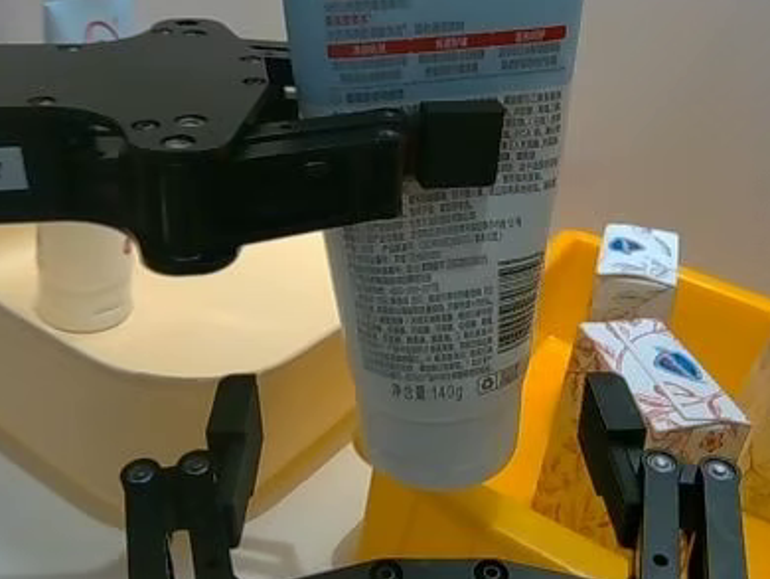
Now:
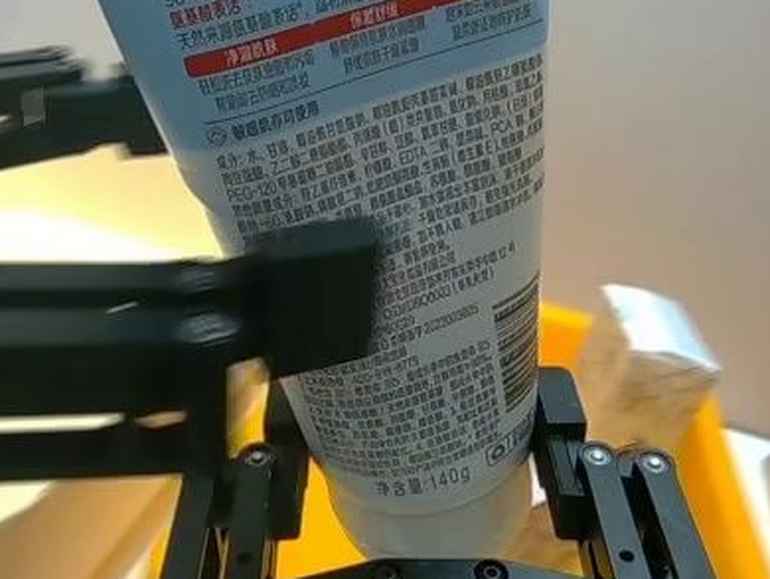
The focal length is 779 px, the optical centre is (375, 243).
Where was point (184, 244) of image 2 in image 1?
hidden
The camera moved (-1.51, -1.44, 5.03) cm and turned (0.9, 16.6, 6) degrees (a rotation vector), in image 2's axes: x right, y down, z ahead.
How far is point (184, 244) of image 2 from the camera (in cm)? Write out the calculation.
Same point in image 1: hidden, so can't triangulate
Estimated depth ≈ 50.5 cm
